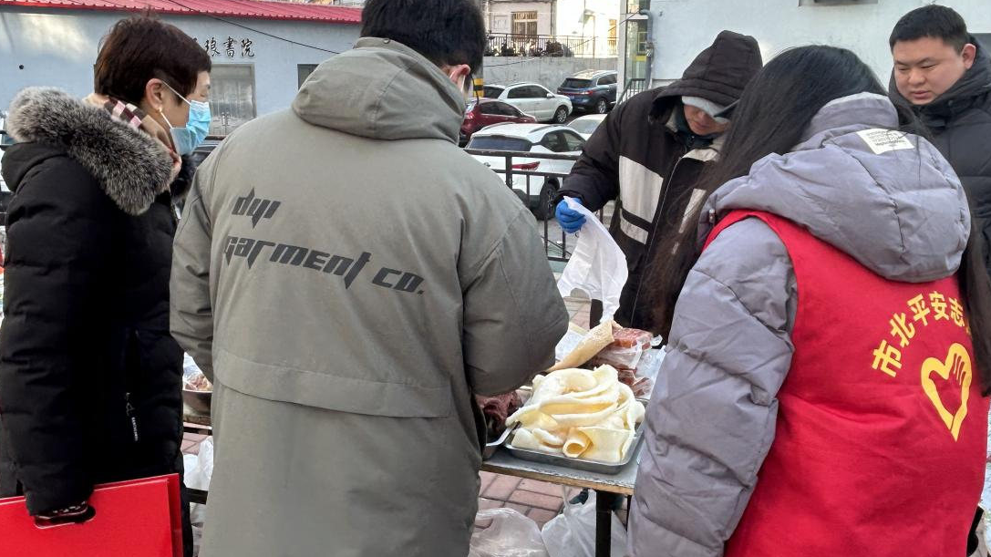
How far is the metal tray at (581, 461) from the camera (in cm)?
195.4
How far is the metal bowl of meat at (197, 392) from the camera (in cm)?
240.6
